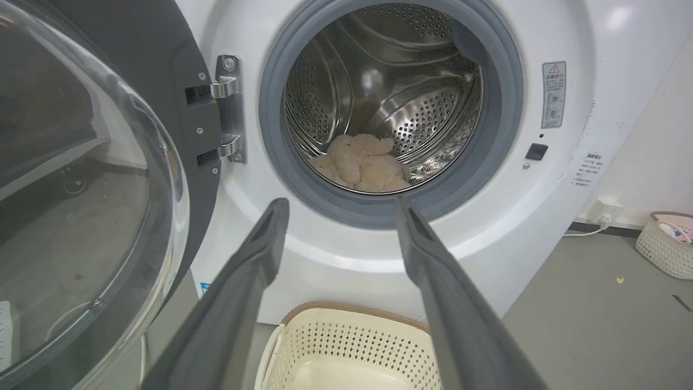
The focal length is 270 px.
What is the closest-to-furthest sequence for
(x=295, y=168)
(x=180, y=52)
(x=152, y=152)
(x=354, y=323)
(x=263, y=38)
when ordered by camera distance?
(x=152, y=152), (x=180, y=52), (x=263, y=38), (x=295, y=168), (x=354, y=323)

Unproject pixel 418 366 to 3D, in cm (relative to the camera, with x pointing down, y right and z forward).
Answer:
(33.7, 14.6, 48.8)

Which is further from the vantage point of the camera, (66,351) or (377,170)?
(377,170)

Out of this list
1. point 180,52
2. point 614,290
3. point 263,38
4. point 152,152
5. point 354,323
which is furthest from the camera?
point 614,290

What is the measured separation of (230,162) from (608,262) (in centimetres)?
127.2

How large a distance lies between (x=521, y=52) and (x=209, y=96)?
0.360m

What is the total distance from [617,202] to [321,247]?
1.205 metres

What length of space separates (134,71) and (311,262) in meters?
0.351

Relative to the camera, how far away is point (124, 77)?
0.676ft

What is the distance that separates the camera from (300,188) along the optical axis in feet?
1.325

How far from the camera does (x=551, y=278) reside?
2.656ft

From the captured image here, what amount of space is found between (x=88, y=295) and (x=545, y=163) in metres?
0.555

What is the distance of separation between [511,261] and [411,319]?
201mm

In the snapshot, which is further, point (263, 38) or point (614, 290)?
point (614, 290)

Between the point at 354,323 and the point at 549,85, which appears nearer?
the point at 549,85

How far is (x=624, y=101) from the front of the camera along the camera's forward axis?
0.290 m

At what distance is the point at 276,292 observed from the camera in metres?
0.501

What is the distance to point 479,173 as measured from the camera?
1.215 feet

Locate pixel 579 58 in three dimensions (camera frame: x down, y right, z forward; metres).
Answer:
(-0.148, 0.270, 0.284)

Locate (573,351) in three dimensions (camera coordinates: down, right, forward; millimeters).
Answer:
(401, 568, 610)

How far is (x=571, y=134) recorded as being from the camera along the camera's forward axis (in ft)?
1.069

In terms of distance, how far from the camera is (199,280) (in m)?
0.500

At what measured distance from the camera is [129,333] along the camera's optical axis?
0.205m
